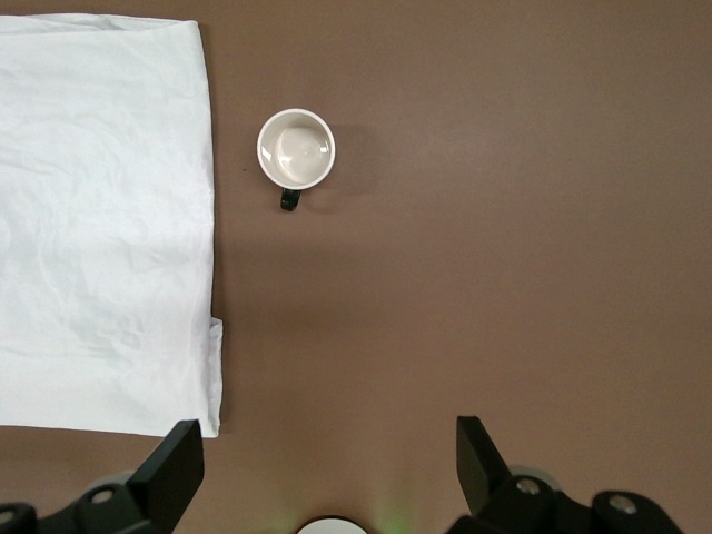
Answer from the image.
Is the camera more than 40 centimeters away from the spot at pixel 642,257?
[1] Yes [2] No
1
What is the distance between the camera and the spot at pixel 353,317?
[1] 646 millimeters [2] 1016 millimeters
1
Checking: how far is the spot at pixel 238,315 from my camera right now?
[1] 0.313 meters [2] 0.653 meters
2
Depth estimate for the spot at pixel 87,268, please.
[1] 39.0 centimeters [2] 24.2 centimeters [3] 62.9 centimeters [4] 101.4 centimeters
3
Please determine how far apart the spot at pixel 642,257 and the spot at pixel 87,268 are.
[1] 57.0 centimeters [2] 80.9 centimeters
2
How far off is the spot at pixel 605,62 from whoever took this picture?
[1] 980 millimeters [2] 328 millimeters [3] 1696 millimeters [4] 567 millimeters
4
